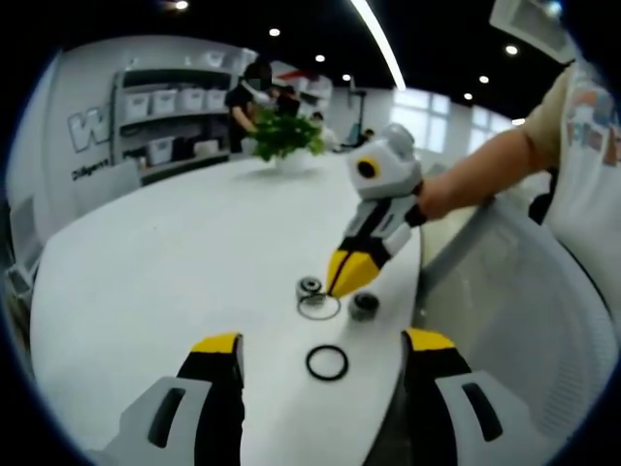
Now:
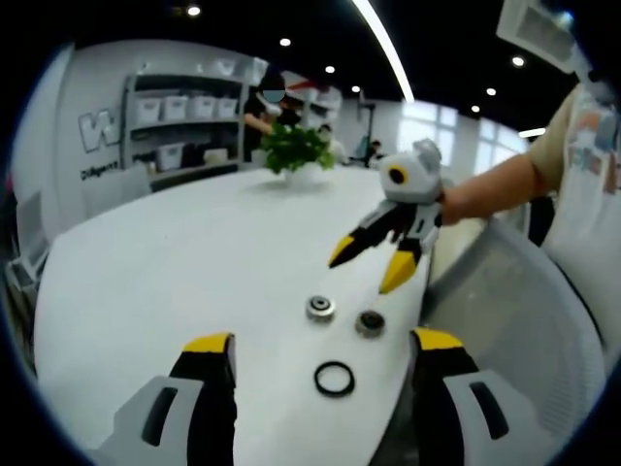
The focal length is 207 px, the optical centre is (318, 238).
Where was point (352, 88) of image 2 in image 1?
[343, 77]
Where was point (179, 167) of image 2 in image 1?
[169, 161]
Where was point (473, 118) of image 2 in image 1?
[466, 106]
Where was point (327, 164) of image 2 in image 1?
[317, 150]
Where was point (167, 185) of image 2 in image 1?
[158, 178]
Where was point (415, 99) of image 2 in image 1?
[407, 87]
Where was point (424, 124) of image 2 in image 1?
[416, 112]
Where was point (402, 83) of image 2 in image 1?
[393, 70]
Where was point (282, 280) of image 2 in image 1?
[272, 263]
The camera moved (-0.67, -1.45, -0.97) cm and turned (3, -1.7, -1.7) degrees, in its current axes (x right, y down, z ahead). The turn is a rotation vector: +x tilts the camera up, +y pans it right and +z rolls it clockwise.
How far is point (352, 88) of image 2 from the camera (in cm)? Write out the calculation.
Match in image 1: (343, 77)
Lens distortion: too large to triangulate
Estimated depth ≈ 420.0 cm
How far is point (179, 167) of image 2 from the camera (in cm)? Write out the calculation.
Match in image 1: (169, 161)
Lens distortion: too large to triangulate
Estimated depth ≈ 184.7 cm
